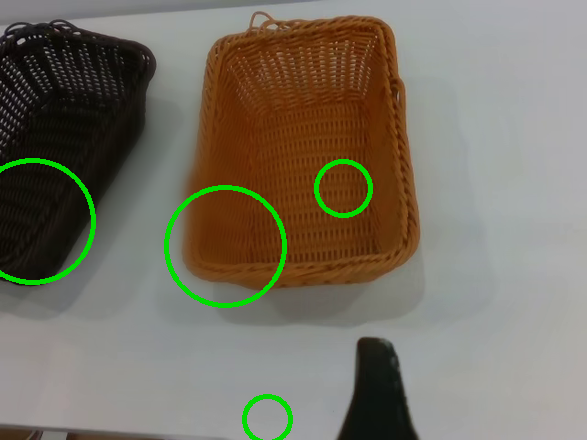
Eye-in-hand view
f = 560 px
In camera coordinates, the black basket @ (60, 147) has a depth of 63.5 centimetres.
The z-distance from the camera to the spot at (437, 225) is 52.5 centimetres.
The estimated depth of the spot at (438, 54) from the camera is 63.0 centimetres.
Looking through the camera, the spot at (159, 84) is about 67.2 centimetres away.
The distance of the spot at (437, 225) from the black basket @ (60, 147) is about 42.2 centimetres.
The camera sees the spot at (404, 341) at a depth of 47.5 centimetres.
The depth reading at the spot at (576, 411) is 43.1 centimetres.
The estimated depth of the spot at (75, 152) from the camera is 62.8 centimetres.
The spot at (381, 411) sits 9.3 centimetres from the camera.
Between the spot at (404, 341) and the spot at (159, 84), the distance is 41.8 centimetres.
